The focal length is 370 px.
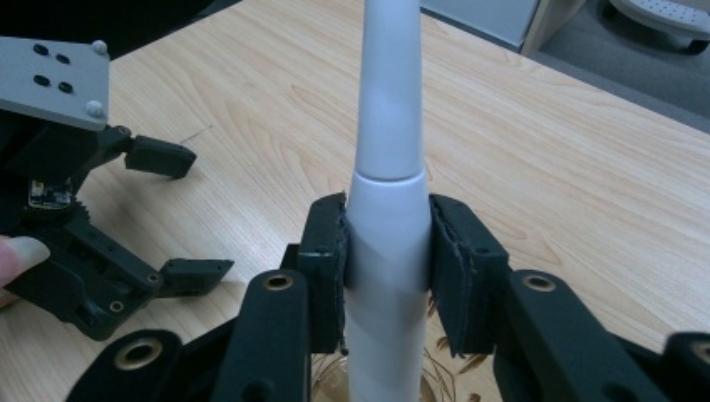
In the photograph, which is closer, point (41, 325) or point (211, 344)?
point (211, 344)

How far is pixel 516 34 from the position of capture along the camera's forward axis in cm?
123.0

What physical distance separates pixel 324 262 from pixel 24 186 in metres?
0.156

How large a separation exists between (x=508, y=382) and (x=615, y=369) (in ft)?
0.070

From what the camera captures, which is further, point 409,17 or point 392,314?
point 392,314

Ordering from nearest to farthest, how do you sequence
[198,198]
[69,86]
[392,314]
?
[392,314], [69,86], [198,198]

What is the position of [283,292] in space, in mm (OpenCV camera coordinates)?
(-13, 17, 67)

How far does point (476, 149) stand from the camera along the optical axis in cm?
28.3

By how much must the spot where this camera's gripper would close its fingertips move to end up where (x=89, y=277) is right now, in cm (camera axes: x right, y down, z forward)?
(-12.2, 2.6, 4.1)

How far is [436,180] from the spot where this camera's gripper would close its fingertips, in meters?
0.164

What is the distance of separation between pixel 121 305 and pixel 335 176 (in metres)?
0.156

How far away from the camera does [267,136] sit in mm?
294

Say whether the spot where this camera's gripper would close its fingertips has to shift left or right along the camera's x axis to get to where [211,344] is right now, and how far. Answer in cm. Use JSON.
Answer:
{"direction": "left", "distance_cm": 3.4}

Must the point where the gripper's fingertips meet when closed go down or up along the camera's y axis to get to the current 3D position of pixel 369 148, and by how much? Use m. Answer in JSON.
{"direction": "up", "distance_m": 0.018}

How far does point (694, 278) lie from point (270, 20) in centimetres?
42.1

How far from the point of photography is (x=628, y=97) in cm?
117.2

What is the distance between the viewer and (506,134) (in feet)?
0.958

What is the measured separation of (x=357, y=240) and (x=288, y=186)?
185 millimetres

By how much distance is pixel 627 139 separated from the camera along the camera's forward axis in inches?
11.34

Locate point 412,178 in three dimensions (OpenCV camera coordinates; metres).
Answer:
(0.013, -0.005, 0.082)

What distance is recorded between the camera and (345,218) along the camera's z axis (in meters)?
0.091

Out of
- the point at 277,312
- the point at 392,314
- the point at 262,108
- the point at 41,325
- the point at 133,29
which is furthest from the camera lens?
the point at 133,29

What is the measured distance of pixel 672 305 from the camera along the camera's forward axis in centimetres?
21.1

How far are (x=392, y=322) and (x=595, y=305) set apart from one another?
0.582 ft

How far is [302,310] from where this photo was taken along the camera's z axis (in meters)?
0.062

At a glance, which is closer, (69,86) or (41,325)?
(69,86)

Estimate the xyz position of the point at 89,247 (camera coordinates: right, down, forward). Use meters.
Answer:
(-0.121, 0.021, 0.165)
